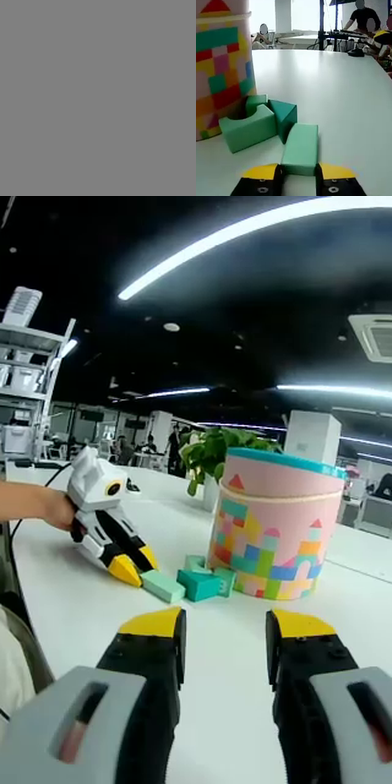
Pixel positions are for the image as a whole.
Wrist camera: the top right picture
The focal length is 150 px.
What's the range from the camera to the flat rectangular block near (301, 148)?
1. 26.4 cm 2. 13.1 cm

2

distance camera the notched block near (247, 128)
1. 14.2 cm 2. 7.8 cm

1

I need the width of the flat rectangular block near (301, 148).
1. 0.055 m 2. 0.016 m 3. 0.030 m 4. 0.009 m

3

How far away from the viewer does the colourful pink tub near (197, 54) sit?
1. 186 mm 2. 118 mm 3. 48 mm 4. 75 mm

2

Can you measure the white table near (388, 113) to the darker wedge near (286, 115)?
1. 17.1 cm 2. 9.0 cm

1

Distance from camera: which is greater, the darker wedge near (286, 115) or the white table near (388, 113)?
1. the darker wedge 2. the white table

2

